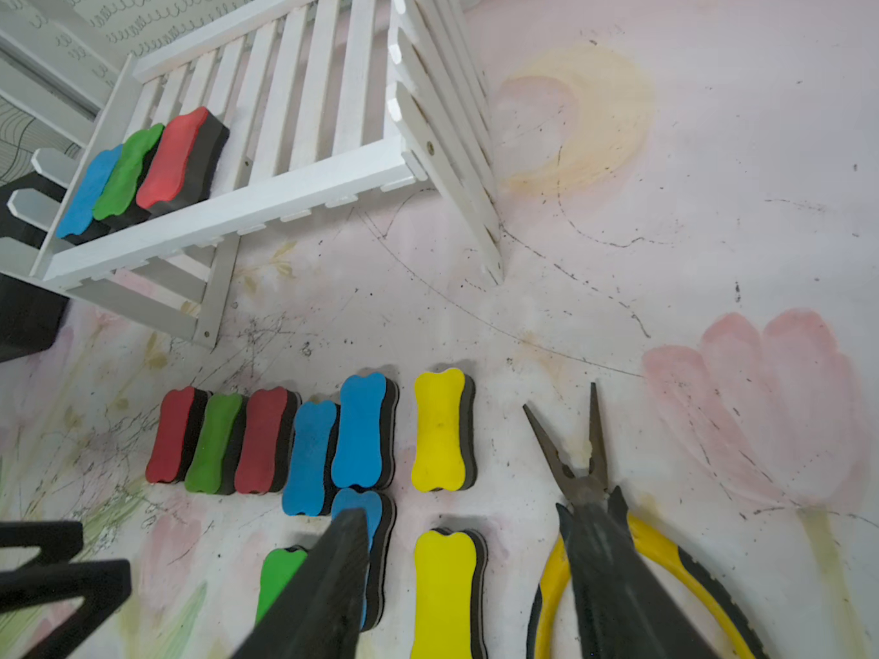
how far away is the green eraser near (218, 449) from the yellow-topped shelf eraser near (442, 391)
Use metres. 0.190 m.
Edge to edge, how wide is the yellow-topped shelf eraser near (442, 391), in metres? 0.035 m.
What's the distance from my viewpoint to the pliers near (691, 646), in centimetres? 5.9 cm.
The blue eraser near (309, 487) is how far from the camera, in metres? 0.297 m.
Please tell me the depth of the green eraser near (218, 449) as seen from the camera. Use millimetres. 336 mm.
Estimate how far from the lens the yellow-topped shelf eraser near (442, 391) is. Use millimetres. 288 mm.
